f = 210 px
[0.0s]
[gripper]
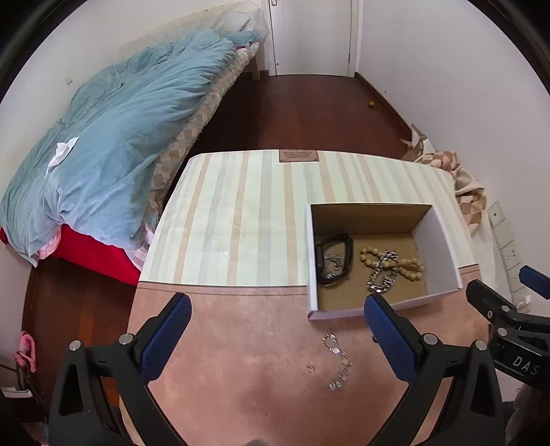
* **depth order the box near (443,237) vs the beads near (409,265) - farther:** beads
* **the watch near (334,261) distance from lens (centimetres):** 26.9
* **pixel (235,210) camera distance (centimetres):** 32.5
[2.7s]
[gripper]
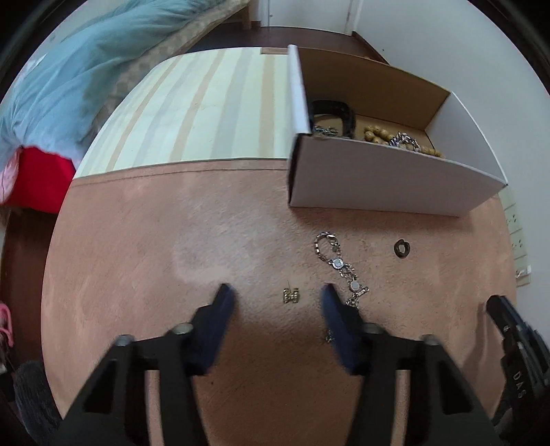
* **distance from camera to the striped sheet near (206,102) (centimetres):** 18.9
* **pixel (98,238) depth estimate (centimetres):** 13.3
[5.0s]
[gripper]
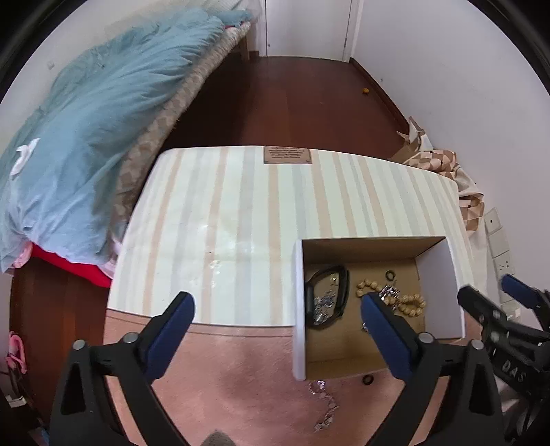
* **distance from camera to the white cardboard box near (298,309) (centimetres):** 15.5
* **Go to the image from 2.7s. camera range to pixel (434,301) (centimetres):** 12.5
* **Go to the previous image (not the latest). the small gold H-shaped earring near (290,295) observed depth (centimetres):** 12.7
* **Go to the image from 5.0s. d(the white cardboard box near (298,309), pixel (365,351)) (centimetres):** 12.2
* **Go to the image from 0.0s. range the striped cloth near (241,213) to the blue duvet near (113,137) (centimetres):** 28.9
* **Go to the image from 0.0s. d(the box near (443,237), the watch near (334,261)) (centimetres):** 15.0
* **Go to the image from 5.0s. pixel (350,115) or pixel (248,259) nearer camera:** pixel (248,259)
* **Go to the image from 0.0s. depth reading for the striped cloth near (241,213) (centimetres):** 32.2
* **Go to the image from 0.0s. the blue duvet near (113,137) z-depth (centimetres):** 26.9
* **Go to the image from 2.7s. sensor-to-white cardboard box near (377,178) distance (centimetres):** 10.8
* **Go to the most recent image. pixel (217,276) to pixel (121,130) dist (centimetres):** 30.6
